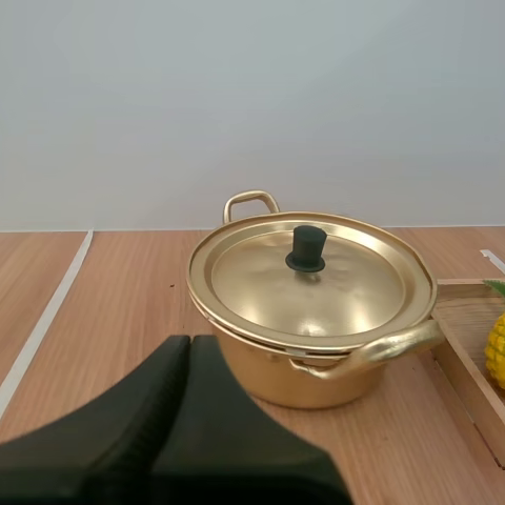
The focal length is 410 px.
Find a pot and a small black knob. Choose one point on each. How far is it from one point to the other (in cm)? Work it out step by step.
Pot: pixel (314, 369), depth ≈ 22.8 cm
Small black knob: pixel (306, 248), depth ≈ 27.4 cm
Gap across the image ≈ 6.7 cm
Depth gap = 27.4 - 22.8 = 4.6 cm
Distance = √(gap across the image² + depth gap²) = √(6.7² + 4.6²) = 8.1 cm
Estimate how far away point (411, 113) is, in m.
0.44
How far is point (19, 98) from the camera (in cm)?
41.8
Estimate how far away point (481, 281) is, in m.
0.36
